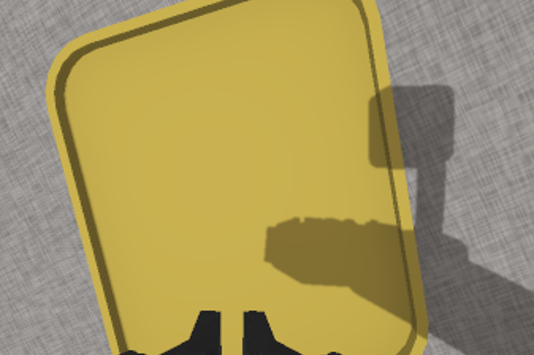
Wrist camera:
Of the spot at column 230, row 300 and the spot at column 27, row 167, which do my fingertips lie closer to?
Answer:
The spot at column 230, row 300
Please estimate how far the tray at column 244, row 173 lies ahead of the gripper tips along its pointing axis.
Answer:
17.0 centimeters
Can you tell me the distance from the gripper's fingers to the spot at column 13, row 46?
Answer:
30.6 centimeters
Where does the tray lie vertically with respect to the gripper's line of approach, according to the wrist camera?
Answer:
Up: 1.4 centimeters
how far is the tray off the gripper centerline, left or right?
Answer:
Right: 0.9 centimeters
